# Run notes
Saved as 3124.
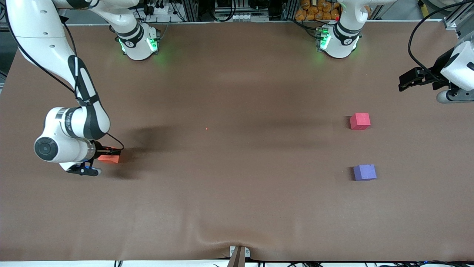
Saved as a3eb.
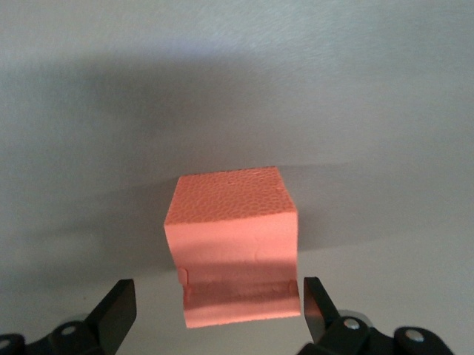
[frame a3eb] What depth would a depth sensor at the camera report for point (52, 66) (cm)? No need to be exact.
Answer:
about 15 cm
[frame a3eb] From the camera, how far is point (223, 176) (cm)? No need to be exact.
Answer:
about 17 cm
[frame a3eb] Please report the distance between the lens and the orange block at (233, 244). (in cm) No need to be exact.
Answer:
about 13 cm
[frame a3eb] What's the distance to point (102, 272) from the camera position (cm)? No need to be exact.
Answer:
about 20 cm
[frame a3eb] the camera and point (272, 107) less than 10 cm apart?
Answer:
no
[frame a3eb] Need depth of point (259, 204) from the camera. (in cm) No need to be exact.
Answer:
about 14 cm
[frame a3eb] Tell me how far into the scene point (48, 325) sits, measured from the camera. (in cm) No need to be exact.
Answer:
about 22 cm
